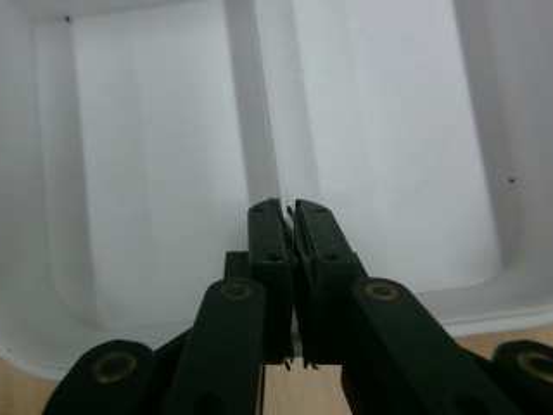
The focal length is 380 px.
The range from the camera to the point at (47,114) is 7.9 in.
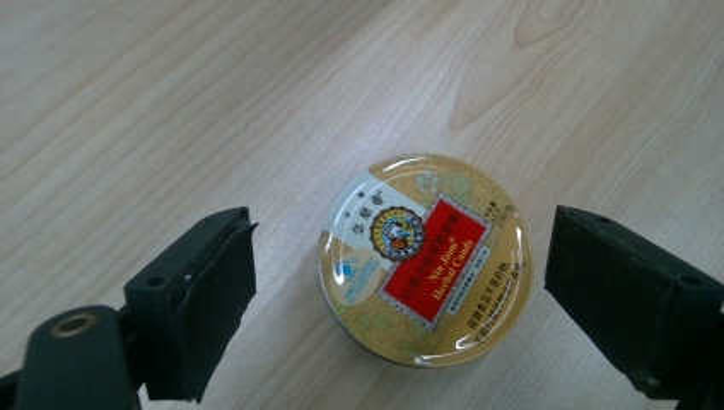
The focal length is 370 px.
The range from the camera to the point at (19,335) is 5.1 in.
